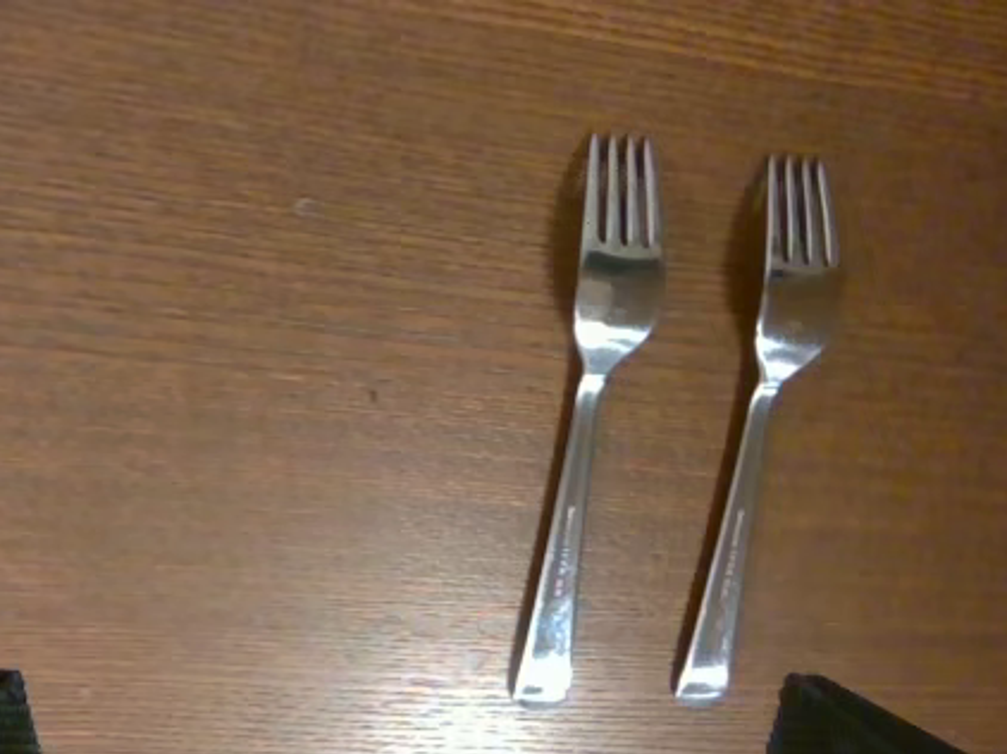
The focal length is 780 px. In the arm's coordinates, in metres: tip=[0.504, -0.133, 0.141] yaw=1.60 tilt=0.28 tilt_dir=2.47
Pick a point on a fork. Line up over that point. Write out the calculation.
Fork: at (621, 273)
Going straight down, the gripper lands at: (308, 439)
Error right in the image ≈ 0.091 m
Error up in the image ≈ 0.050 m
Image right, in the arm's axes = (cos(yaw), sin(yaw)) = (cos(1.60), sin(1.60)) = (-0.029, 1.000)
Image up, in the arm's axes = (-sin(yaw), cos(yaw)) = (-1.000, -0.029)
Move = error right × image right + error up × image up = 0.091 × (-0.029, 1.000) + 0.050 × (-1.000, -0.029) = (-0.053, 0.090) m
Goal = tip + move = (0.504, -0.133) + (-0.053, 0.090) = (0.451, -0.043) m
Distance to move = √((-0.053)² + 0.090²) = 0.104 m
Lined up already (within 0.02 m)? 0.104 ≥ 0.02, so no
